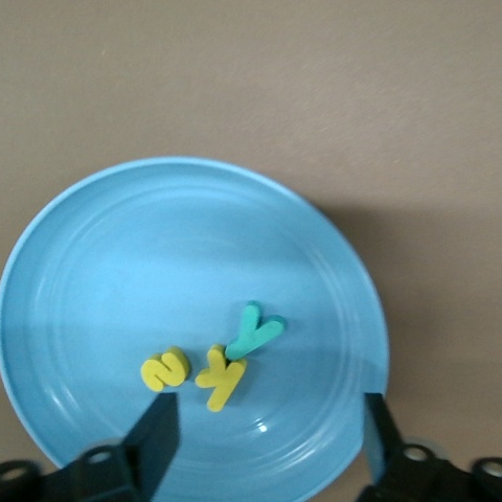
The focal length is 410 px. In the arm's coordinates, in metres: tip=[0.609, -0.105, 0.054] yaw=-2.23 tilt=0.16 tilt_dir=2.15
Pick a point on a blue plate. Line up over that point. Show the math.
Blue plate: at (114, 261)
Where the gripper would land: (282, 347)
Error right in the picture ≈ -0.085 m
Error up in the picture ≈ 0.048 m
Picture right, in the arm's axes = (cos(yaw), sin(yaw)) = (cos(-2.23), sin(-2.23)) = (-0.612, -0.790)
Picture up, in the arm's axes = (-sin(yaw), cos(yaw)) = (0.790, -0.612)
Move = error right × picture right + error up × picture up = -0.085 × (-0.612, -0.790) + 0.048 × (0.790, -0.612) = (0.090, 0.038) m
Goal = tip + move = (0.609, -0.105) + (0.090, 0.038) = (0.699, -0.067) m
Length of the move = √(0.090² + 0.038²) = 0.098 m
Lined up to begin with (within 0.02 m)? 0.098 ≥ 0.02, so no
